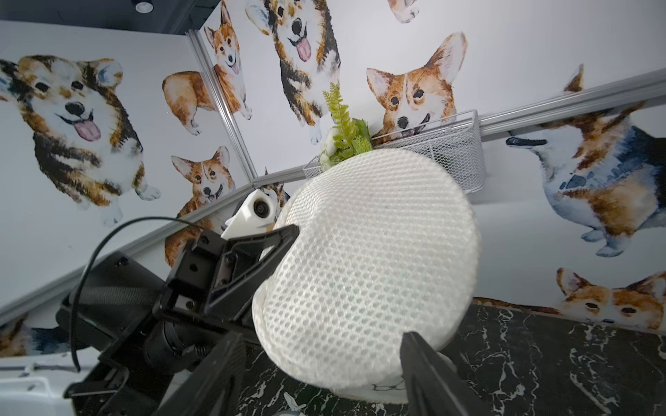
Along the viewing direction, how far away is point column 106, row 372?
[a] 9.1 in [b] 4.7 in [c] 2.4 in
a
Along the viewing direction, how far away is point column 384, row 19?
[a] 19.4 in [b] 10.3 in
a
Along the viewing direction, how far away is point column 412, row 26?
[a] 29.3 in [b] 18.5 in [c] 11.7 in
b
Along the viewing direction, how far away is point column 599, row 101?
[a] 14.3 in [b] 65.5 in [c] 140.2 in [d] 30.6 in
a
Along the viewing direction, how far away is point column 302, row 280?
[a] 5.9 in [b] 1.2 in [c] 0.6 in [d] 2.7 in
a
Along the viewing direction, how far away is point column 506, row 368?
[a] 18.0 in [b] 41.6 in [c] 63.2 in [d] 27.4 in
a
